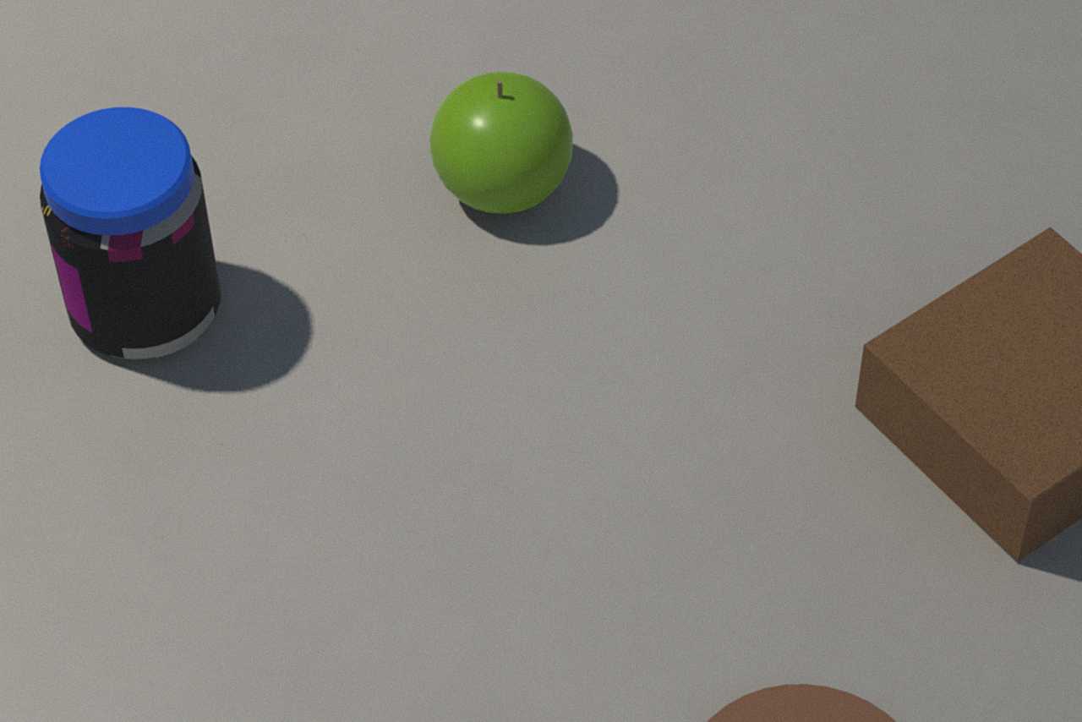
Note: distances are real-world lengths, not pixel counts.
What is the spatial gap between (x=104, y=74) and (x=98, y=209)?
210 mm

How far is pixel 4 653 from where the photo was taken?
3.583 feet

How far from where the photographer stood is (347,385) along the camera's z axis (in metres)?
1.18

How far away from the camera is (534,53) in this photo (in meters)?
1.31

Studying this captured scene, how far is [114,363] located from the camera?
1187mm

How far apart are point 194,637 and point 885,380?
1.046ft

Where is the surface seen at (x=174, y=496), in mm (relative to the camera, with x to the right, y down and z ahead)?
(-162, 60, 1141)

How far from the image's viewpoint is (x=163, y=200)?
1.11 meters

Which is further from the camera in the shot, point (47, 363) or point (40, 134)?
point (40, 134)

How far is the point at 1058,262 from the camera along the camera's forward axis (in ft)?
3.80

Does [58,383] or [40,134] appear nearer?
[58,383]

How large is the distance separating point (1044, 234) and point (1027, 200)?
7.8cm

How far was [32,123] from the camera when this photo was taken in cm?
128.1

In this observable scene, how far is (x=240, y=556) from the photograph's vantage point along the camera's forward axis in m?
1.12

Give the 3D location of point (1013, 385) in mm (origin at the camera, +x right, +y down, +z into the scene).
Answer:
(204, 11, 1115)

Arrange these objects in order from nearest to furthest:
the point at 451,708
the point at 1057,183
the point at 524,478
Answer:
the point at 451,708
the point at 524,478
the point at 1057,183

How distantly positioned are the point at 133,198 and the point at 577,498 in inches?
9.18
